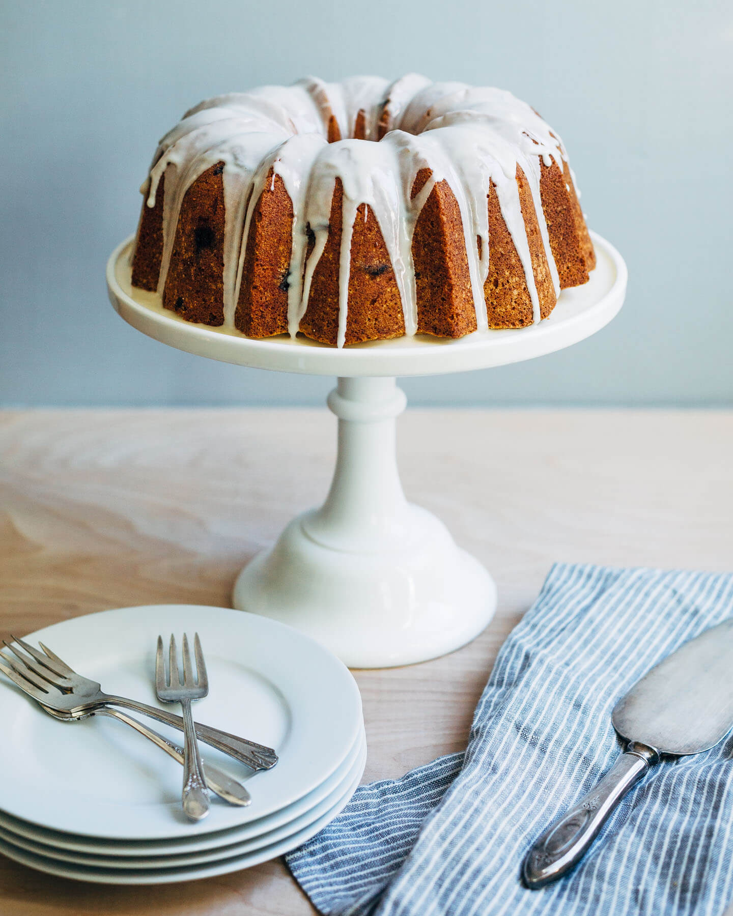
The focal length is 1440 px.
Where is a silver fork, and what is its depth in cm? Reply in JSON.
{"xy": [171, 749], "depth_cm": 69.4}
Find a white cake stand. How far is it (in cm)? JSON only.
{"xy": [367, 513], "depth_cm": 87.2}
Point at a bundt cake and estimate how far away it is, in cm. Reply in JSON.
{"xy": [363, 213], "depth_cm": 74.1}
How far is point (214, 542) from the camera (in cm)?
97.9
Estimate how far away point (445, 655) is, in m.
0.853
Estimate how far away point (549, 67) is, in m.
1.084
